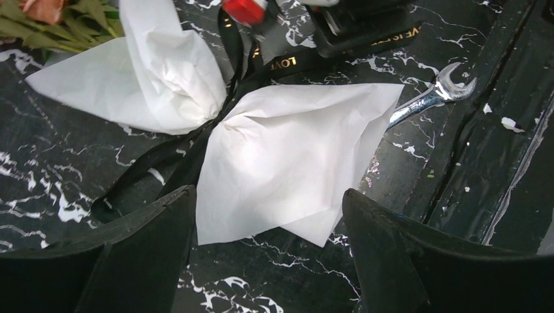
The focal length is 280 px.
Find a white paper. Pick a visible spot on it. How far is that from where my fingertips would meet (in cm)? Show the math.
Where the fingertips would meet: pixel (267, 192), depth ≈ 14.9 cm
White paper: pixel (294, 139), depth ≈ 28.8 cm
Ahead = object depth - fingertip depth = 28.8 - 14.9 = 13.9 cm
Right of the fingertips ≈ 2.6 cm
Down from the fingertips ≈ -3.7 cm
Distance = √(ahead² + right² + down²) = √(13.9² + 2.6² + (-3.7)²) = 14.6 cm
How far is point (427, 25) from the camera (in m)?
0.333
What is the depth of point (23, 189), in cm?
34.7
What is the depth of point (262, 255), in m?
0.330
